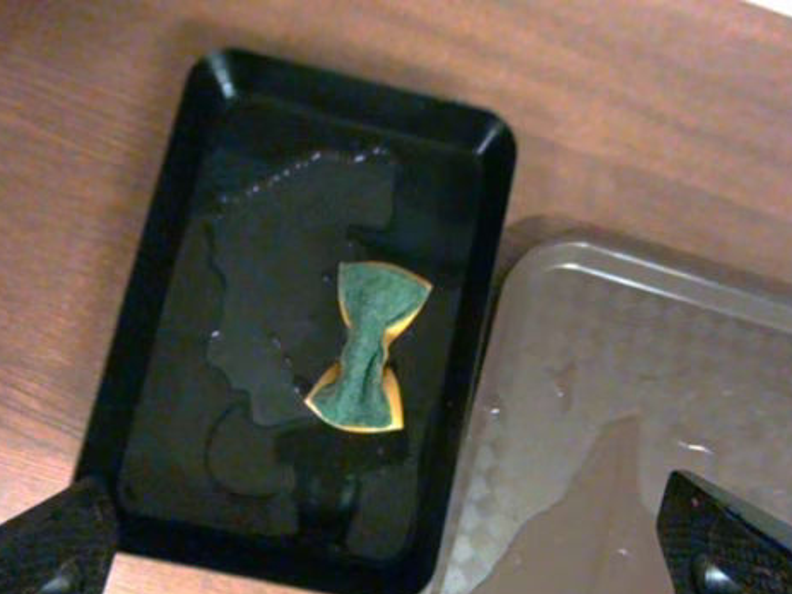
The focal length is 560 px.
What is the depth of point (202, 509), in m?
0.313
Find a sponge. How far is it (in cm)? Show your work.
Pixel: (368, 344)
Opposite edges: (349, 432), (385, 263)
Size in pixels = sqrt((385 - 349)**2 + (432 - 263)**2) = 173 px
Physical size ~ 9.4 cm
Distance from the camera = focal length * physical size / size in pixels = 560 * 9.4 / 173 = 30.4 cm
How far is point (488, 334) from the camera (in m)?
0.339
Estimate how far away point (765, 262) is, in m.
0.363
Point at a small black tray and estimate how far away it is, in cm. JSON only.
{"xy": [153, 344], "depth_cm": 32.1}
